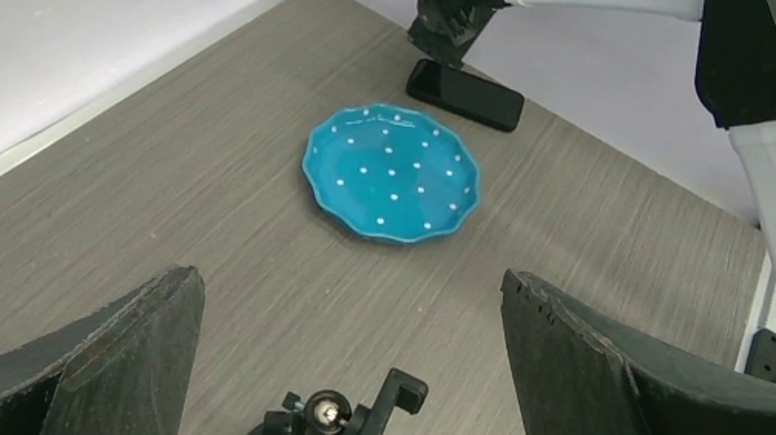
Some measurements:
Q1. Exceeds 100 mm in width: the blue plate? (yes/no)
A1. Yes

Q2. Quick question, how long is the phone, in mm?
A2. About 149 mm

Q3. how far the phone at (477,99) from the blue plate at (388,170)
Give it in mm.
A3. About 185 mm

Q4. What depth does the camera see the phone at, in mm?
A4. About 785 mm

